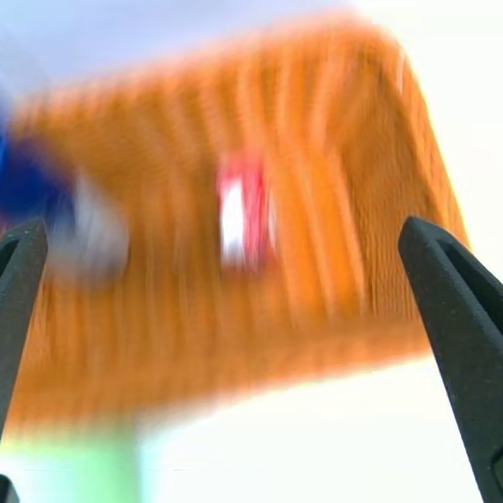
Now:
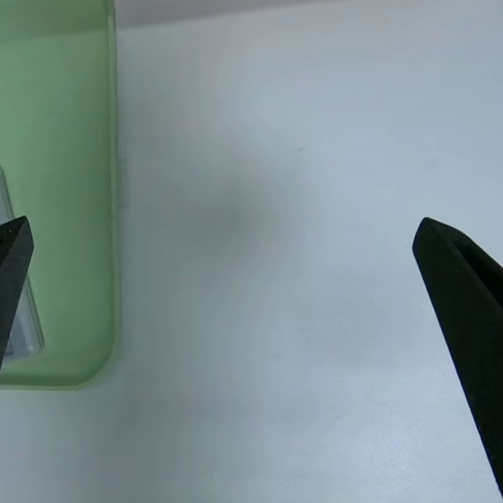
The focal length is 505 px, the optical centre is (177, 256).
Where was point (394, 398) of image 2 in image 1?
out of view
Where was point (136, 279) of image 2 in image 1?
out of view
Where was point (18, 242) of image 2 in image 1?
on the gripper
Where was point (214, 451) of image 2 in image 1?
out of view
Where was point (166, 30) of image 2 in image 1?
[178, 430]
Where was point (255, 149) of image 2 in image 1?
out of view
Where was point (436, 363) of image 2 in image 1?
out of view
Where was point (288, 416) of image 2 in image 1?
out of view
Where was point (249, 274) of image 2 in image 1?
out of view
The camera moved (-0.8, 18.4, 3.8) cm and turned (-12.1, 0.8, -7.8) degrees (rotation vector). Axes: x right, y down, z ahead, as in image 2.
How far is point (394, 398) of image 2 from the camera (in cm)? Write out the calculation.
Same point in image 1: out of view, so can't triangulate
Depth by eye: about 27.9 cm
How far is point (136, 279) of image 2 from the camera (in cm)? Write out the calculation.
Same point in image 1: out of view, so can't triangulate
Depth by eye: about 31.1 cm
